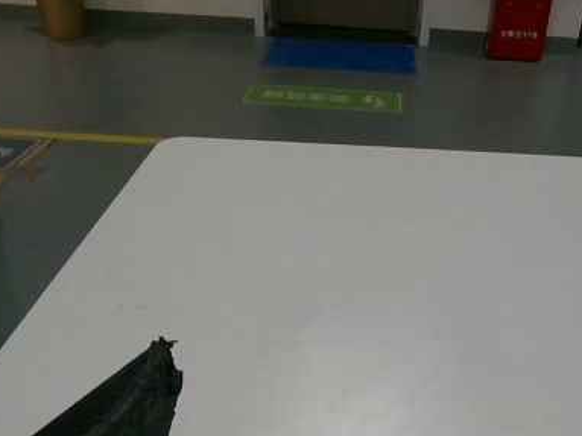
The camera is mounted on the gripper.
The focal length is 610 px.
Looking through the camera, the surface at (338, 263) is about 51 centimetres away.
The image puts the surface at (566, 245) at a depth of 52 centimetres.
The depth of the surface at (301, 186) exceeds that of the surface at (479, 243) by 10 centimetres.
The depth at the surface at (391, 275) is 49 centimetres.
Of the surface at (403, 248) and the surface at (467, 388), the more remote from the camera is the surface at (403, 248).
